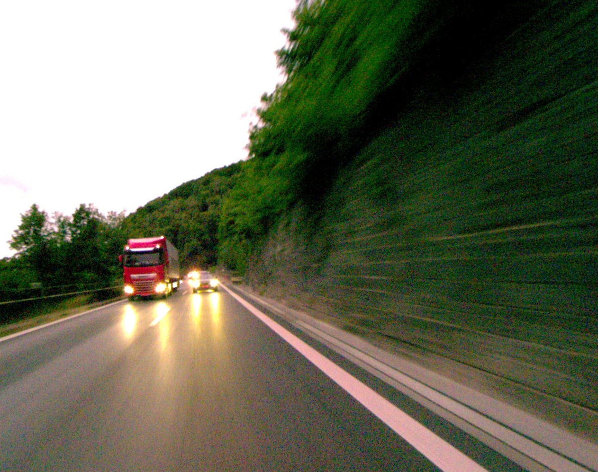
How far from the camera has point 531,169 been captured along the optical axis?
18.2 feet

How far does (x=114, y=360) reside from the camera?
7.53m

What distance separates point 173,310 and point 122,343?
7935mm

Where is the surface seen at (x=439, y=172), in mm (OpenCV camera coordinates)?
(2028, -940, 7486)

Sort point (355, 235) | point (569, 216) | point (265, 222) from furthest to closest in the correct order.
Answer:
point (265, 222) → point (355, 235) → point (569, 216)

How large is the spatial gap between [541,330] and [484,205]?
1.94 metres

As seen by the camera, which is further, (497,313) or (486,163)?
(486,163)

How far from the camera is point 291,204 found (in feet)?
69.2

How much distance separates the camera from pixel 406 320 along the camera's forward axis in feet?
23.7

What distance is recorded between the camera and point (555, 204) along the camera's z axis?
5003 mm

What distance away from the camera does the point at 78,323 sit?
45.3ft

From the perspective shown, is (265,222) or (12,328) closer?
(12,328)

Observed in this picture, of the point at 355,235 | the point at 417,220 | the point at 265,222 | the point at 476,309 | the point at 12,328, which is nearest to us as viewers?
the point at 476,309

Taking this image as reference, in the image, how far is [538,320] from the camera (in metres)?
4.75

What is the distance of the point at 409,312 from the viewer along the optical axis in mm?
7212

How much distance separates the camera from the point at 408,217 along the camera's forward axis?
820 cm

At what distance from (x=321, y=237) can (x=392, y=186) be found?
4.88 m

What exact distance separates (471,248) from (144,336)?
26.3ft

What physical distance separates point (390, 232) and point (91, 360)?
20.4 ft

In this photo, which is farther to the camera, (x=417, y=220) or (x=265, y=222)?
(x=265, y=222)

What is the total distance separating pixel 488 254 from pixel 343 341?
4.09 meters

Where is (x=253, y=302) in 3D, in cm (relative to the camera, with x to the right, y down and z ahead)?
(-221, 306, 1976)

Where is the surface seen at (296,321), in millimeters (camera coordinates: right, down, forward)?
(-179, 2495, 12752)
